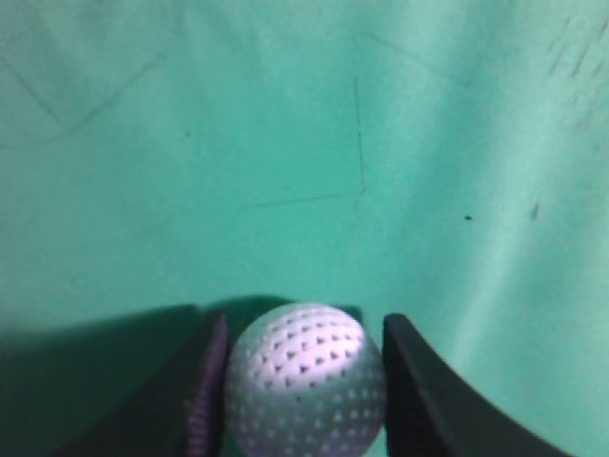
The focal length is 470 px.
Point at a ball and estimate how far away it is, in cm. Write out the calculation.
Position in the image: (305, 389)
Edges: (226, 379), (384, 379)
Size in pixels = 384 - 226 = 158 px
Physical size ~ 3.4 cm
Depth = focal length * physical size / size in pixels = 470 * 3.4 / 158 = 10.1 cm
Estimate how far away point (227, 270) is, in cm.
12.9
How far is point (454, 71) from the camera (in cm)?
12.5
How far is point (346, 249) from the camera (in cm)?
13.4
